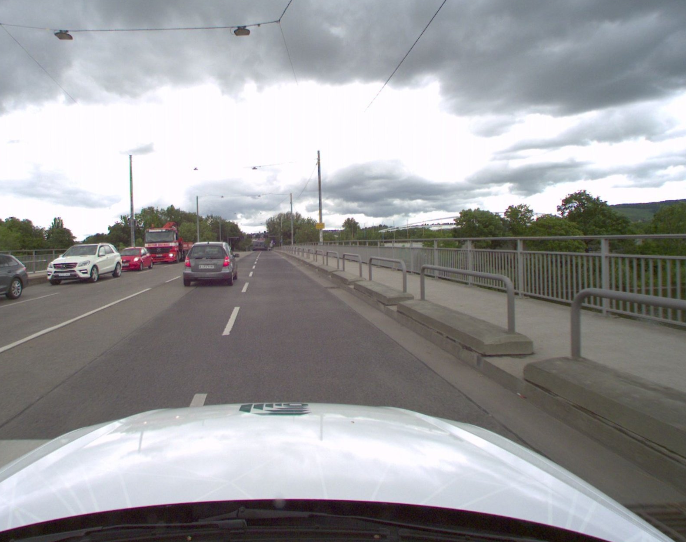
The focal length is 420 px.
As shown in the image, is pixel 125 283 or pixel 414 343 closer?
pixel 414 343

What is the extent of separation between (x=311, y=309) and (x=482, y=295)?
13.4ft

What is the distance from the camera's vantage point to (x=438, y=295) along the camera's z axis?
1080cm

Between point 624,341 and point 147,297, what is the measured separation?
35.1ft

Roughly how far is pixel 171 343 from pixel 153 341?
1.04ft

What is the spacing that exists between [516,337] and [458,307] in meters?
3.56

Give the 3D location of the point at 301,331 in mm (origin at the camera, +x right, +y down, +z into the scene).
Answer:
(-757, 1032, 7347)

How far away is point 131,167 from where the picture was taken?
40029 mm

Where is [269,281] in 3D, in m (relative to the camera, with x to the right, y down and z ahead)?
(-2.97, 0.42, 16.54)

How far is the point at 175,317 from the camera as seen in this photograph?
8367 mm

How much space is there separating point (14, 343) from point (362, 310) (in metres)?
6.73

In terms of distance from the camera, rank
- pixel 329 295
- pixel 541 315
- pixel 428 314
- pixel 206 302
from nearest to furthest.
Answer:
1. pixel 428 314
2. pixel 541 315
3. pixel 206 302
4. pixel 329 295

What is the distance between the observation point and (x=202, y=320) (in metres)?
8.27

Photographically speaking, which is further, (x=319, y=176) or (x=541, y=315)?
(x=319, y=176)

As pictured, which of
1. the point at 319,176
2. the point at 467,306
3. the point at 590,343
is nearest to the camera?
the point at 590,343

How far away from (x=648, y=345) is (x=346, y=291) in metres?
8.13

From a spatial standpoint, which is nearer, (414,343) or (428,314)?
(414,343)

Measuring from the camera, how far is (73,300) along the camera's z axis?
1115cm

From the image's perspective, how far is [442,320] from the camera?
6829 millimetres

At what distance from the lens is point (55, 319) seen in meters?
8.29

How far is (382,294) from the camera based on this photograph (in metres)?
9.81

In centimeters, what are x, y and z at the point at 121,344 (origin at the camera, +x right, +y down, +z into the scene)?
(-345, 113, 614)

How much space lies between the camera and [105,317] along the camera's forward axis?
8101 millimetres
